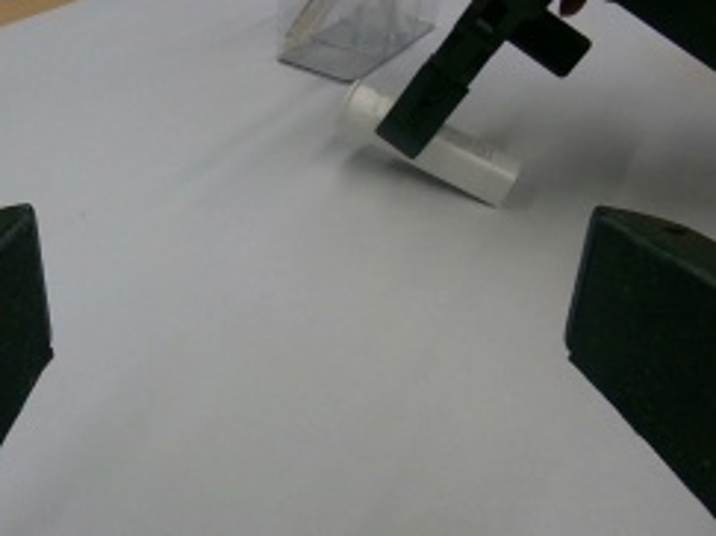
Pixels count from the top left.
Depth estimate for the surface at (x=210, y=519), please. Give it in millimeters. Depth: 184 mm.
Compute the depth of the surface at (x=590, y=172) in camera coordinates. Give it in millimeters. The camera is 357 mm from the surface at (x=590, y=172).
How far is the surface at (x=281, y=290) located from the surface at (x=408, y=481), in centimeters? Close to 9.4 cm.
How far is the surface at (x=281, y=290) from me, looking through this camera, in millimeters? 261 mm, roughly.
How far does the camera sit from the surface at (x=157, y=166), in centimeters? Maybe 31.8 cm.
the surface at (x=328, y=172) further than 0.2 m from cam Yes
